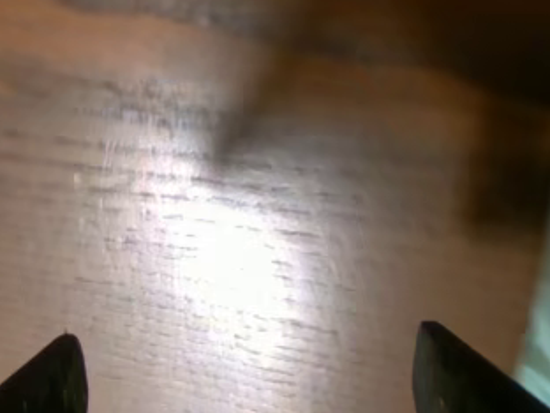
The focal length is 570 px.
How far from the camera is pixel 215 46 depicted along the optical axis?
0.350 ft

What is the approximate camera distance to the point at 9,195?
0.427ft

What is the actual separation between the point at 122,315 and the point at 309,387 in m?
0.049

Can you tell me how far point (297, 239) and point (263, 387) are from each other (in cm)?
4.3

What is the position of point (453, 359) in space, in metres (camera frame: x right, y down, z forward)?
(0.025, 0.021, 0.083)

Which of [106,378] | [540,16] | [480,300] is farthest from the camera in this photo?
[106,378]

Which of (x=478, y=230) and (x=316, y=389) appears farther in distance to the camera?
(x=316, y=389)

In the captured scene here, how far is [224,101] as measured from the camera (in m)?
0.111

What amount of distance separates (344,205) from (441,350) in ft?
0.129

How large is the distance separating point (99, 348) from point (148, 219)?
0.043 m

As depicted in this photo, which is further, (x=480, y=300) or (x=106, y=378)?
(x=106, y=378)

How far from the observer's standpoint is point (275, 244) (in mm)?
124

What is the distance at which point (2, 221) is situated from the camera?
0.440 ft

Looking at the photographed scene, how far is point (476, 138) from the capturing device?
0.351 feet

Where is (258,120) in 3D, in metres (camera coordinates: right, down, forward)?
(-0.003, -0.017, 0.112)

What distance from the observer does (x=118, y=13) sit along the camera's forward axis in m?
0.107

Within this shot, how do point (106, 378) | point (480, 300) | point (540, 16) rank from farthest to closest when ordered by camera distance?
point (106, 378)
point (480, 300)
point (540, 16)

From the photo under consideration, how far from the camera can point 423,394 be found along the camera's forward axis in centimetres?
9.4

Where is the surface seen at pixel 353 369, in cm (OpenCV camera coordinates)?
(1.8, 3.7, 13.6)

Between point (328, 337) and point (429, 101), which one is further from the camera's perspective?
point (328, 337)

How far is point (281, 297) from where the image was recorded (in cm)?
13.0

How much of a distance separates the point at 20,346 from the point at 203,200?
0.239 ft

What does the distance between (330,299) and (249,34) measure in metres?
0.060
